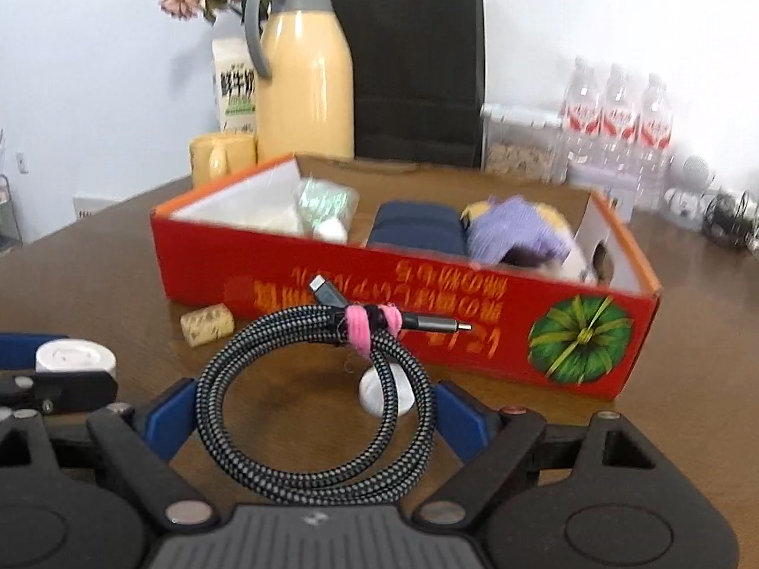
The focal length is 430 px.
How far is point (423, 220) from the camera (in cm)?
29.4
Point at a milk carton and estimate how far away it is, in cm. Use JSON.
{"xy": [233, 86], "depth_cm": 64.3}
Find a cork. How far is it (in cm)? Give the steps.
Location: (207, 324)
Edge pixels: (181, 333), (233, 317)
Size in pixels = sqrt((233 - 181)^2 + (333 - 317)^2) = 54 px
Real size: about 3.6 cm
Distance = focal length * real size / size in pixels = 430 * 3.6 / 54 = 28.7 cm
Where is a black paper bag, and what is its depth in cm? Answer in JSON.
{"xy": [416, 68], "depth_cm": 57.0}
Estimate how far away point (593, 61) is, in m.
0.514
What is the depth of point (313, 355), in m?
0.261
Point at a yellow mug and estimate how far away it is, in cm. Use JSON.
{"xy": [222, 158], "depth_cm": 52.8}
